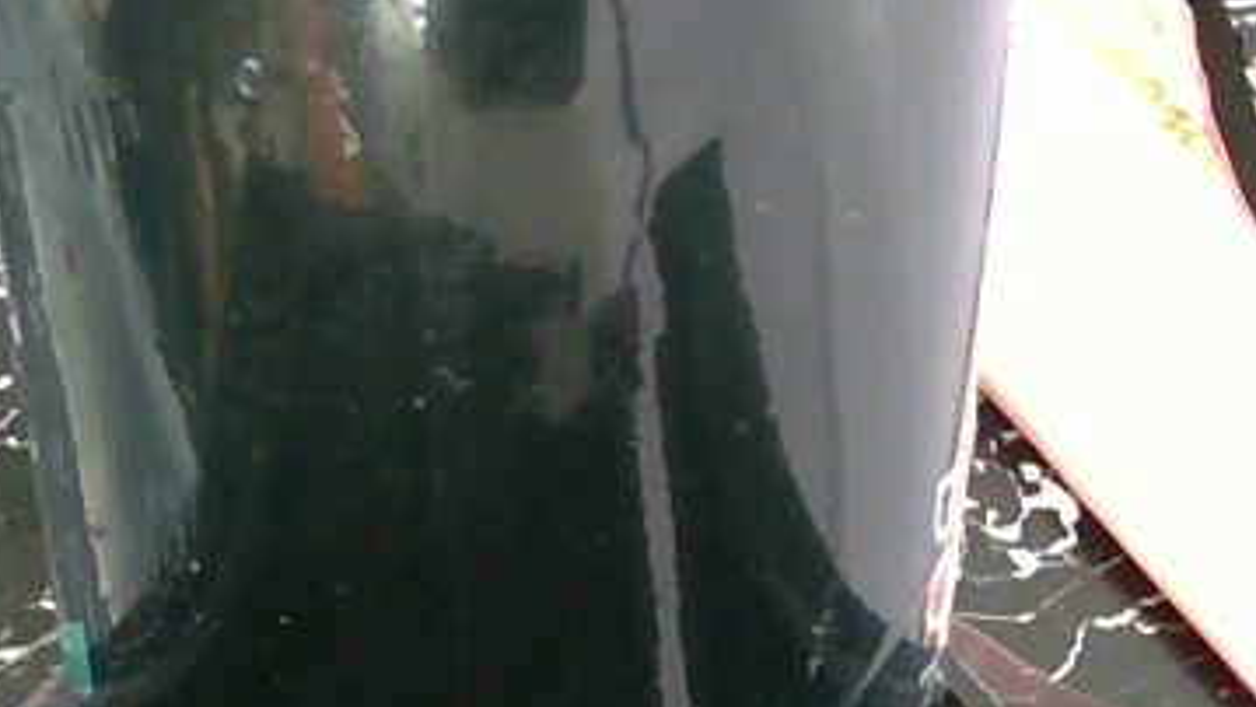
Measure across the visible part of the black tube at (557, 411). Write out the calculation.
Real size ≈ 5.8 cm
Edge pixels: (33, 411), (967, 411)
Size in pixels = 967 - 33 = 934 px
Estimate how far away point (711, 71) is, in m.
0.067
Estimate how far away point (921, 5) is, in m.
0.073
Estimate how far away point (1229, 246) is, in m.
0.519
